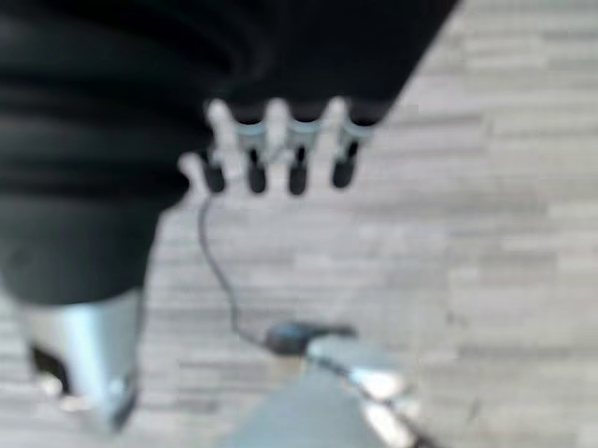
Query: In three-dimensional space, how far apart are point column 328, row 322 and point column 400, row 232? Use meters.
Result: 0.245
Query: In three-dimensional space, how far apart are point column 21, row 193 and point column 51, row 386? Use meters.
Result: 0.059
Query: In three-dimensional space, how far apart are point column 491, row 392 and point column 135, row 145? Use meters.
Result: 0.706
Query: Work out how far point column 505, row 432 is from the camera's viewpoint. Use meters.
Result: 0.528
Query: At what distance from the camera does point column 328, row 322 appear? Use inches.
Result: 24.4
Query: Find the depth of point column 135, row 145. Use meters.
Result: 0.062
